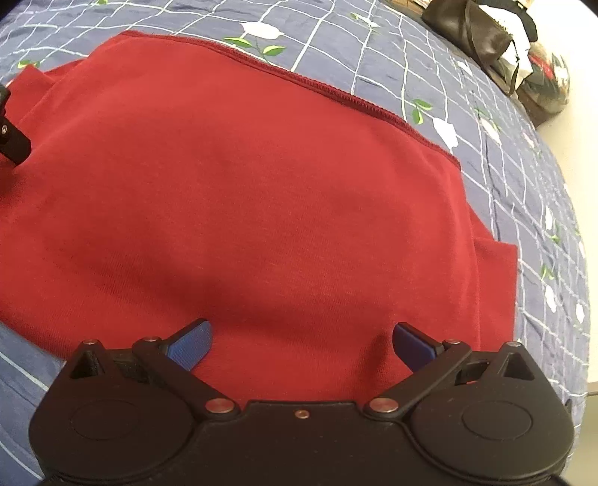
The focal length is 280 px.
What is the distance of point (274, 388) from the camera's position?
0.433 feet

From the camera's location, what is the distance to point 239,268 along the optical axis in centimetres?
14.0

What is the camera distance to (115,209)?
0.397 ft

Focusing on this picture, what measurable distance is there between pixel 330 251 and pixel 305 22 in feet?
1.057

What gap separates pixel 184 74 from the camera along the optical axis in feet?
0.551

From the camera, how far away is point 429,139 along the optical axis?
279 millimetres

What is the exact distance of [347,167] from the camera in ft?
0.609

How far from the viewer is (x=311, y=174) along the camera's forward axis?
170 millimetres

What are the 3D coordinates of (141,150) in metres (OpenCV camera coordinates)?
(-0.092, -0.062, 0.133)

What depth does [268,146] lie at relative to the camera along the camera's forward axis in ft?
0.541

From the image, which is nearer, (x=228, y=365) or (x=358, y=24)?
(x=228, y=365)

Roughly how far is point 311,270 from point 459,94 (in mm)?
426

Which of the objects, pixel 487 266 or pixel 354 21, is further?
pixel 354 21

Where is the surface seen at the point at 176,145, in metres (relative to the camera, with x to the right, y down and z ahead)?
(-0.073, -0.065, 0.142)

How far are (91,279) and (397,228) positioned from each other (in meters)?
0.186

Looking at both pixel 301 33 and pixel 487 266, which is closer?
pixel 487 266

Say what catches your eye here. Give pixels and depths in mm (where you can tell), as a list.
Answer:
- sleeve (497, 288): 210 mm
- blue checked bedspread (429, 63): 352 mm
- dark bag (471, 33)
- red garment (239, 194): 149 mm

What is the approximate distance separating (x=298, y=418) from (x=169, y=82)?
0.718 feet
